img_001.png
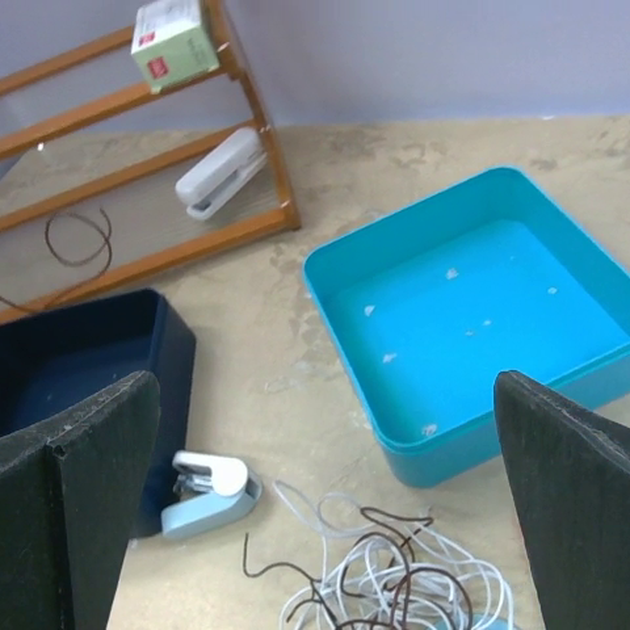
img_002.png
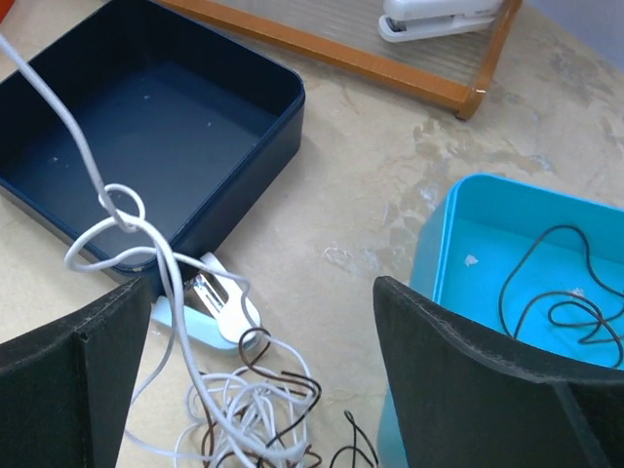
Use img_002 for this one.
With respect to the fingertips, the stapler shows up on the right side of the frame.
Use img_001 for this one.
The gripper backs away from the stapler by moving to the right.
